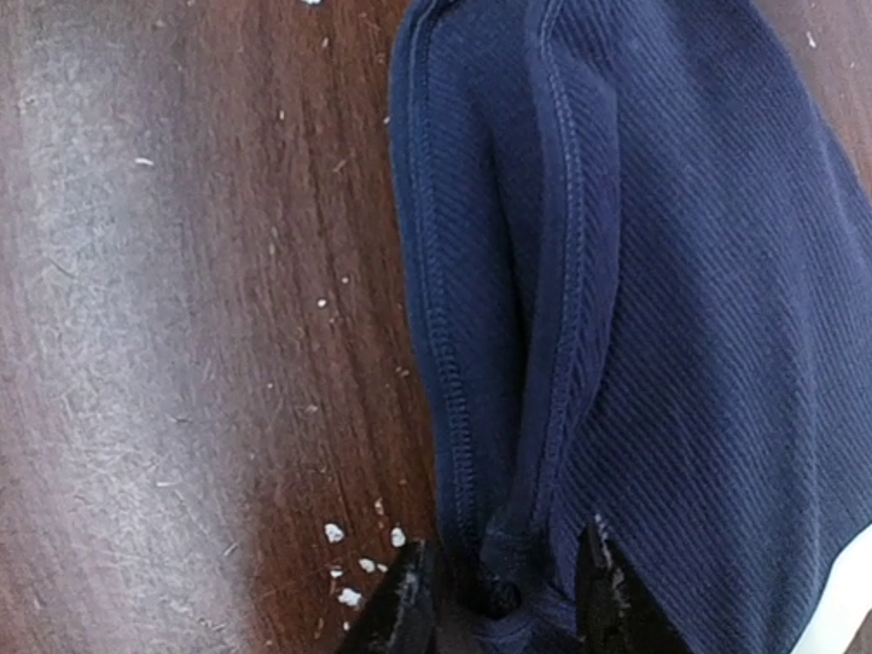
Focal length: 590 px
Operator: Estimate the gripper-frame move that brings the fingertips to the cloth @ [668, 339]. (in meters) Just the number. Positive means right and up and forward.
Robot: (0.034, 0.021, 0.043)
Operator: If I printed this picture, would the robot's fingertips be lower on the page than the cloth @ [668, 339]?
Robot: yes
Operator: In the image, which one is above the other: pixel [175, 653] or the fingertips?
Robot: the fingertips
